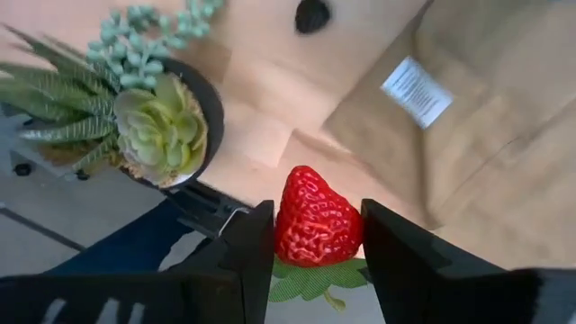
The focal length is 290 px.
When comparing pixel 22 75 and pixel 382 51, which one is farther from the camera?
pixel 382 51

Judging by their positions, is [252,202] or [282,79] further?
[252,202]

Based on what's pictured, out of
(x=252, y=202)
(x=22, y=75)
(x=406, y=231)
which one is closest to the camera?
(x=406, y=231)

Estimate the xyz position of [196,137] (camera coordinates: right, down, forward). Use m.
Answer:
(-0.063, -0.016, 0.190)

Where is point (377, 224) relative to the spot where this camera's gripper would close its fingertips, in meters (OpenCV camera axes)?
(0.014, 0.000, -0.023)

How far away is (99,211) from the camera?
1346 millimetres

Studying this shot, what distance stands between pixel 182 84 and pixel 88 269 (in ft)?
1.356

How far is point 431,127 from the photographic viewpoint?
221 millimetres

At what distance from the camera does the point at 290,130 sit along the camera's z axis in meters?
0.247

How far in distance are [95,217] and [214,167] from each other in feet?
4.627

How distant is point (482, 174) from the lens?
228 mm

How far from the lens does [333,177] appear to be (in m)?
0.256

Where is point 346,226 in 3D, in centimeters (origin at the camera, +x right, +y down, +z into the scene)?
(1.7, 2.1, 9.6)

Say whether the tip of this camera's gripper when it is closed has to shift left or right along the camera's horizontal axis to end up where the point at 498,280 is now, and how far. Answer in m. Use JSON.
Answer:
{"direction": "right", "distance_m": 0.020}

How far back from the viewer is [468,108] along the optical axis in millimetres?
207

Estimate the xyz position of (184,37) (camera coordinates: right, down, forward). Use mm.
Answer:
(-78, -89, 207)

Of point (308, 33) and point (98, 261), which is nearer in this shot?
point (308, 33)

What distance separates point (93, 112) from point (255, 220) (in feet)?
0.493

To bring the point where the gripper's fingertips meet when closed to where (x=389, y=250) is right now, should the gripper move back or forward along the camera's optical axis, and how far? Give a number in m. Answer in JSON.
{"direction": "back", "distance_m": 0.030}

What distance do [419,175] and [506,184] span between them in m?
0.064

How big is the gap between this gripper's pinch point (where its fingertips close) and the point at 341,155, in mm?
142

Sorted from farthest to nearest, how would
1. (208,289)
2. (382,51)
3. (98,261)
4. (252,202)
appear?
(98,261) > (252,202) > (382,51) > (208,289)

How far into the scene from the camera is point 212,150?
218 millimetres

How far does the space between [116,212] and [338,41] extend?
1427 millimetres

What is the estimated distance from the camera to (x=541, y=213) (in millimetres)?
231

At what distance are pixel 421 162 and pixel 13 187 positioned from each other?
6.213 feet

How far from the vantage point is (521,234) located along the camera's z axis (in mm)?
242
